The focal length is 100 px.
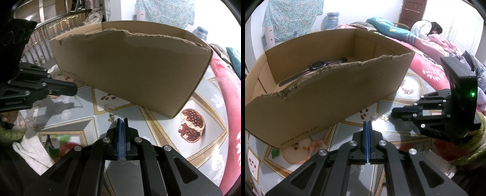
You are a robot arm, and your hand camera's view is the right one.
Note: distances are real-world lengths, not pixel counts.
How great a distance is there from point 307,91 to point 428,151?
0.223 metres

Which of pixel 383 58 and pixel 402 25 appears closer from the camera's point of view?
pixel 383 58

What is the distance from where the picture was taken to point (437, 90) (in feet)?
0.861

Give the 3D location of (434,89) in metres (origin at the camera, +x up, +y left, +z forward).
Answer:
(0.031, -0.231, 0.263)

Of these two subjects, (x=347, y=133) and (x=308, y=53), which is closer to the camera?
(x=347, y=133)

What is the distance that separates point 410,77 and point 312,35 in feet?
1.056

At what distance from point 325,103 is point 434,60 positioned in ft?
2.219

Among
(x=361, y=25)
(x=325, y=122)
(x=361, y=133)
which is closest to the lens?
(x=361, y=133)

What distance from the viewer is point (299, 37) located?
0.170 metres

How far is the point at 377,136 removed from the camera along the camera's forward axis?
0.089m

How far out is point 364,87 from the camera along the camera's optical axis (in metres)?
0.134

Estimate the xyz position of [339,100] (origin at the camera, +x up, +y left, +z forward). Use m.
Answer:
(-0.003, 0.033, 0.118)

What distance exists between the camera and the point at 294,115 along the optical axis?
0.082 metres

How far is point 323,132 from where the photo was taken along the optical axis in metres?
0.143

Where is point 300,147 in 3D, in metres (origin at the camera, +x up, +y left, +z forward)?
(-0.081, 0.108, 0.115)

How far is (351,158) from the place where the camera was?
0.064 metres

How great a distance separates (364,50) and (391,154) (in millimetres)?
284

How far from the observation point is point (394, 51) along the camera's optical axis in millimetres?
194

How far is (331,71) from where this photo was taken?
0.262 ft

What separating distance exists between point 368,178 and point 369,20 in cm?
106.5

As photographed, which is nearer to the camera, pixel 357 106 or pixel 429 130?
pixel 429 130

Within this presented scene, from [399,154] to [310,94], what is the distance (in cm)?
9.7

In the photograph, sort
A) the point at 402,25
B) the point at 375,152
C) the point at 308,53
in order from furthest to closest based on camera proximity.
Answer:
1. the point at 402,25
2. the point at 308,53
3. the point at 375,152
